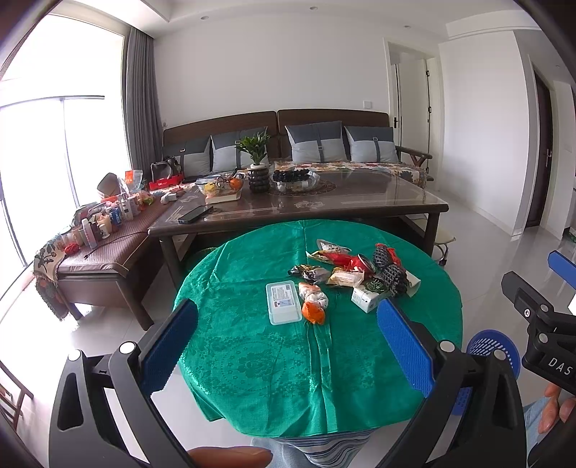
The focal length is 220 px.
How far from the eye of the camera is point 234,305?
0.445 metres

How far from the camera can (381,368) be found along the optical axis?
28.6 cm

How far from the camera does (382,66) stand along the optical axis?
1844 mm

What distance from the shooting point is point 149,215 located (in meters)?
1.147

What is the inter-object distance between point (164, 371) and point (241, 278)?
45.8 centimetres

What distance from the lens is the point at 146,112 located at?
1749 mm

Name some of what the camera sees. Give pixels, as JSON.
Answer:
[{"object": "clear plastic box", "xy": [283, 302]}]

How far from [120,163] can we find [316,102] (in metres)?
2.211

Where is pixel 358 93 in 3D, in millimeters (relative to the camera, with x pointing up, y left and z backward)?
(1686, -806, -2027)

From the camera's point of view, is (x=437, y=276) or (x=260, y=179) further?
(x=260, y=179)

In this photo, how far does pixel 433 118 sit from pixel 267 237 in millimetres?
3162

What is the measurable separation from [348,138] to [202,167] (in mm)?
1546

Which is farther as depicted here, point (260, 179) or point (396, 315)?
point (260, 179)

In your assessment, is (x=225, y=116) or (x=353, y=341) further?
(x=225, y=116)

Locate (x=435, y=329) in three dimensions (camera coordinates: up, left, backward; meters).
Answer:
(-0.170, -0.285, -0.332)

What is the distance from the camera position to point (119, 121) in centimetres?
153.6

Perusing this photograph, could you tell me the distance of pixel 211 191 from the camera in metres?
0.944

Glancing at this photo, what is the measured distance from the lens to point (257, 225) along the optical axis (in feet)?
2.593
